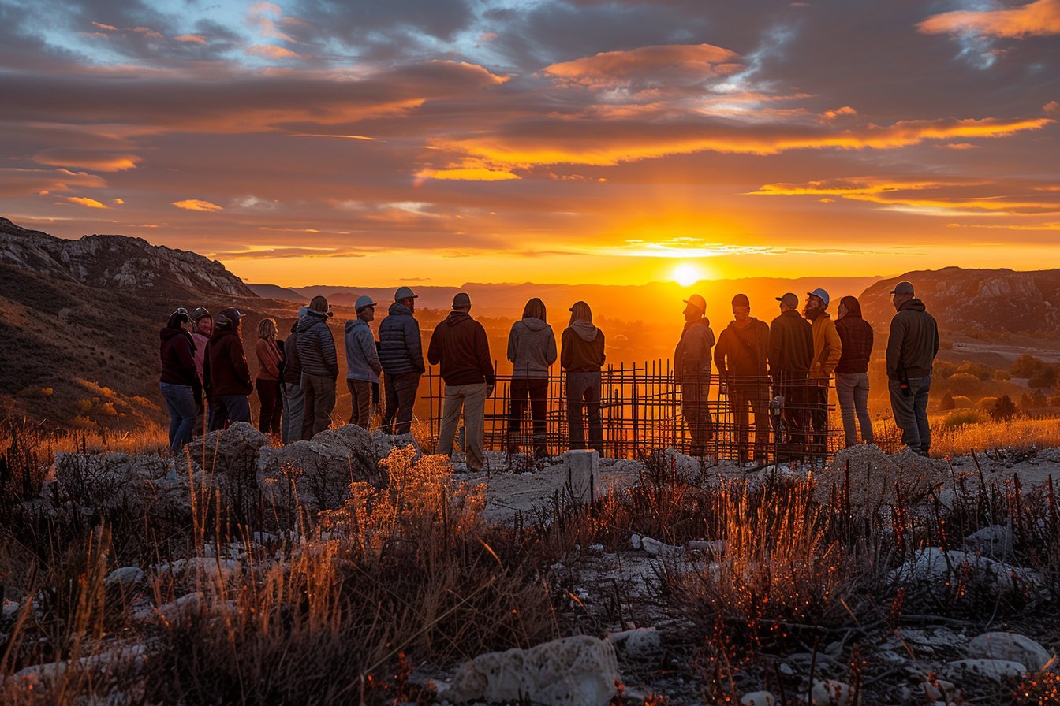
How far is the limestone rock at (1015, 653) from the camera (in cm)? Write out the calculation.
Edges: (971, 639), (1051, 658)
Physical size ~ 36.4 cm
Size in the image = sqrt((1051 - 971)**2 + (658 - 639)**2) = 82 px
Focal length ~ 860 px
Distance = focal length * physical size / size in the image = 860 * 36.4 / 82 = 381.8 cm
